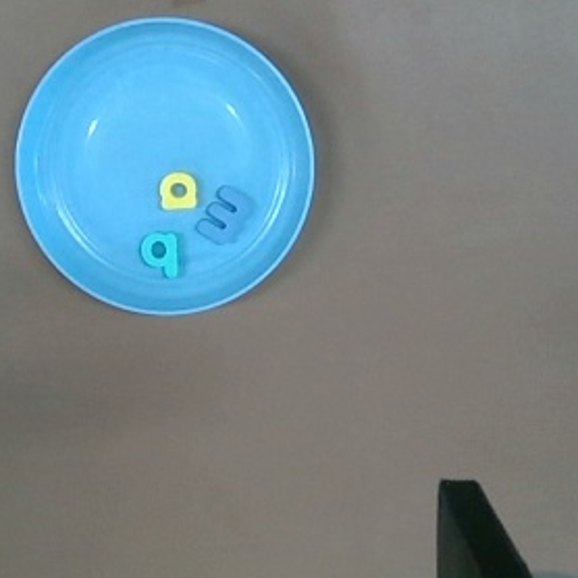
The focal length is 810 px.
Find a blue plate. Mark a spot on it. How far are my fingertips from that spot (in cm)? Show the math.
Where the fingertips would meet: at (203, 498), depth ≈ 16.4 cm
Blue plate: at (152, 100), depth ≈ 54.7 cm
Ahead = object depth - fingertip depth = 54.7 - 16.4 = 38.3 cm
Right of the fingertips ≈ -5.8 cm
Down from the fingertips ≈ -12.5 cm
Distance = √(ahead² + right² + down²) = √(38.3² + (-5.8)² + (-12.5)²) = 40.7 cm
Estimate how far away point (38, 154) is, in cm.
53.8
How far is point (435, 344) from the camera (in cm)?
57.3
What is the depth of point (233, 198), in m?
0.553
